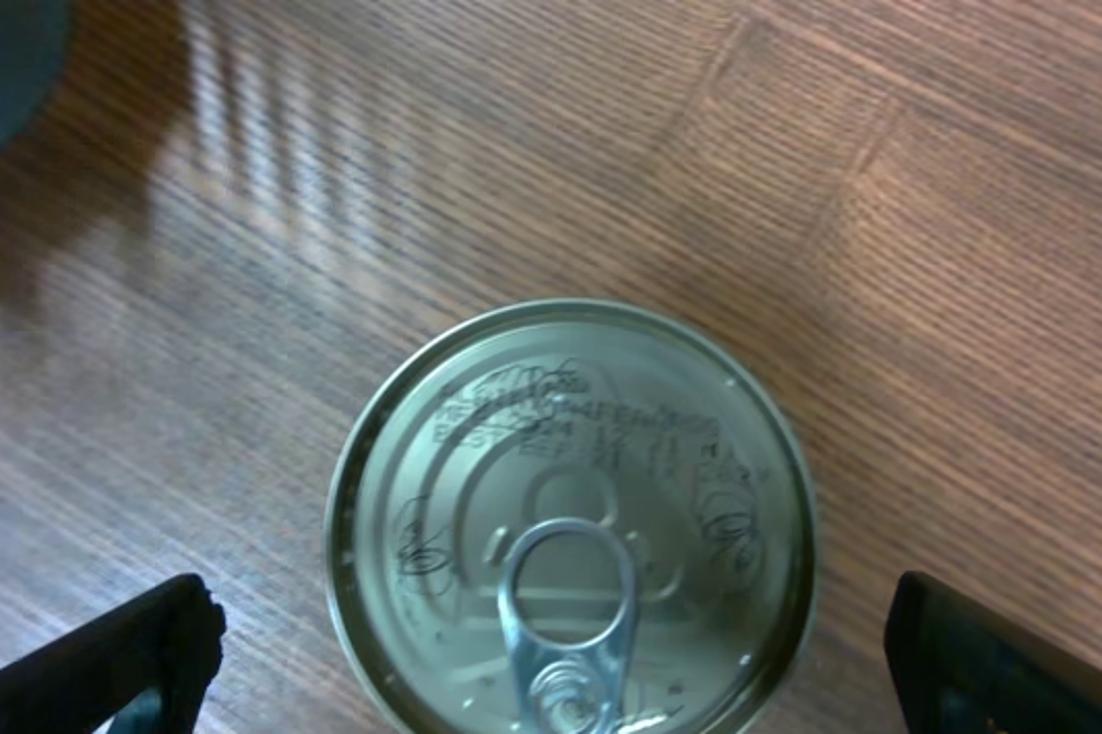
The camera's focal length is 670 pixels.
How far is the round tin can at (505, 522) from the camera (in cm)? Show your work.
Real span ≈ 7.6 cm
Edge pixels: (325, 522), (813, 522)
Apparent span = 813 - 325 = 488 px
Distance = focal length × real span / apparent span = 670 × 7.6 / 488 = 10.4 cm
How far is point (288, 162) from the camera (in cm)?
14.5
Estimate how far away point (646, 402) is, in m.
0.11
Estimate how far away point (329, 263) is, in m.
0.14
